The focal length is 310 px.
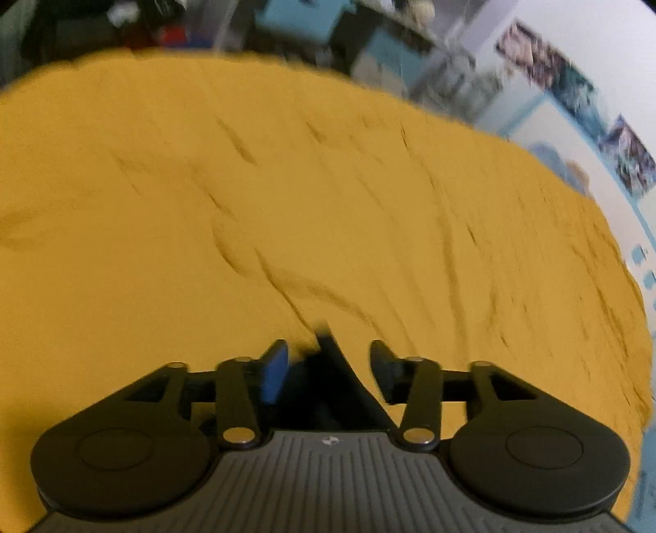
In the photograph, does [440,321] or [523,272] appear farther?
[523,272]

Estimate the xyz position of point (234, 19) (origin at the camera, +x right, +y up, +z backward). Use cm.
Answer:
(-59.0, 157.0, -134.2)

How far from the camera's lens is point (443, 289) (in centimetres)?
35.3

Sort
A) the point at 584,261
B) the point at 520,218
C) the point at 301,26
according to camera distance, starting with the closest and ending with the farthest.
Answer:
the point at 520,218 → the point at 584,261 → the point at 301,26

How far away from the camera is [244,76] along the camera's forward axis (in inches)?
12.86

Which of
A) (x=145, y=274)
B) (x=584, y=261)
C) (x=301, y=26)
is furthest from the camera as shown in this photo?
(x=301, y=26)

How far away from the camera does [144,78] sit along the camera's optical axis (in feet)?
0.773

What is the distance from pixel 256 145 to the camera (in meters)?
0.304

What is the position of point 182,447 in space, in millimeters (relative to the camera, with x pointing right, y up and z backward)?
(-32, -38, -54)

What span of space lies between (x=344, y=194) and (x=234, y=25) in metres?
1.906

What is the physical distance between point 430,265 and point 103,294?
0.337 m

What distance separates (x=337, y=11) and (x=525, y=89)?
1.207 metres

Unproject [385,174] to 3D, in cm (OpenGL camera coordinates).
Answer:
(7.7, 13.7, -40.4)

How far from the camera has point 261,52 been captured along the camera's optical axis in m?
1.601

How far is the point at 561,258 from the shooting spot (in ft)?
2.486

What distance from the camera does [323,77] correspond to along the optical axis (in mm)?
413

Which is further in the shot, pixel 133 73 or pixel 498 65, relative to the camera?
pixel 498 65

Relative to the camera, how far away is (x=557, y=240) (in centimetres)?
81.2

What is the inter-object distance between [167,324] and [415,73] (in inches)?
72.44

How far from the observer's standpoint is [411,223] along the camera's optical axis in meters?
0.382

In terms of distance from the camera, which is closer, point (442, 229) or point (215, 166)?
point (215, 166)

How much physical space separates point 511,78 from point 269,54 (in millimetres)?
1576

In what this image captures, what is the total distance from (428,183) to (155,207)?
1.289 feet
